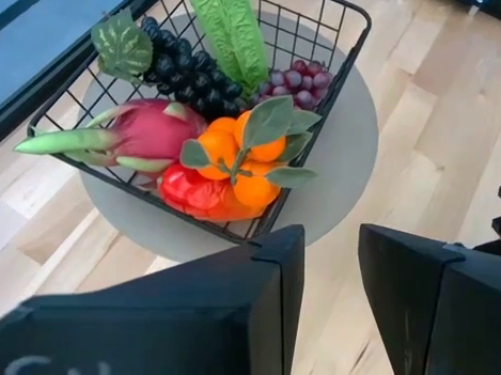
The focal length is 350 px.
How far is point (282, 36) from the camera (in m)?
0.508
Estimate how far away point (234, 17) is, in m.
0.352
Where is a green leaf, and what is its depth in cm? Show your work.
Pixel: (285, 176)
Endpoints: (266, 177), (315, 177)
Size in the image = 315 - 266 = 49 px
Actual size ≈ 4.1 cm
Depth = focal length × actual size / size in the image = 350 × 4.1 / 49 = 29.3 cm
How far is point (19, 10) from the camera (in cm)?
149.9
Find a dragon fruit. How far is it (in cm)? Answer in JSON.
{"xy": [138, 144], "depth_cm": 29.3}
